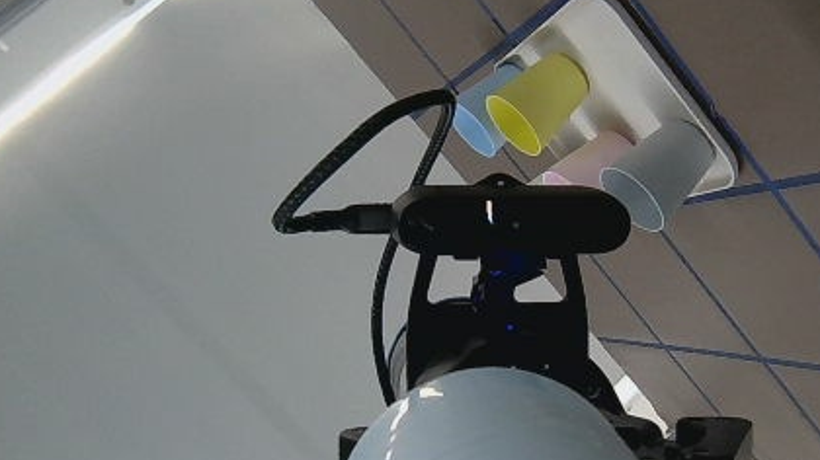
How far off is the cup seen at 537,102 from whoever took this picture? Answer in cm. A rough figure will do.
approximately 88cm
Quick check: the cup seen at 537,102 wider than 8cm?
nope
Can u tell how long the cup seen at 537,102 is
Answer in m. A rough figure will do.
approximately 0.10m
